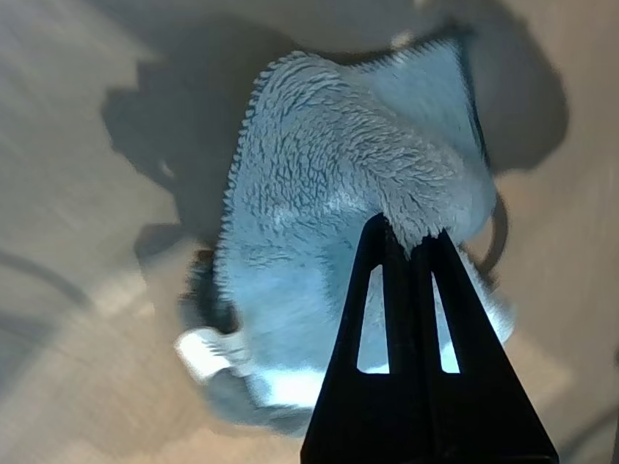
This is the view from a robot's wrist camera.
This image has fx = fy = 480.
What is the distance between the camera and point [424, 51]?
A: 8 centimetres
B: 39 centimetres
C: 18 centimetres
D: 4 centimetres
C
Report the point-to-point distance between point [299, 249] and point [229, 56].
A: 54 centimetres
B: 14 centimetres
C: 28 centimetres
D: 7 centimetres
D
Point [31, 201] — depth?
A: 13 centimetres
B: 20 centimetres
B
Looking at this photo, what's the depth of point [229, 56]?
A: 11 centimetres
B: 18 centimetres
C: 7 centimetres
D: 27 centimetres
B
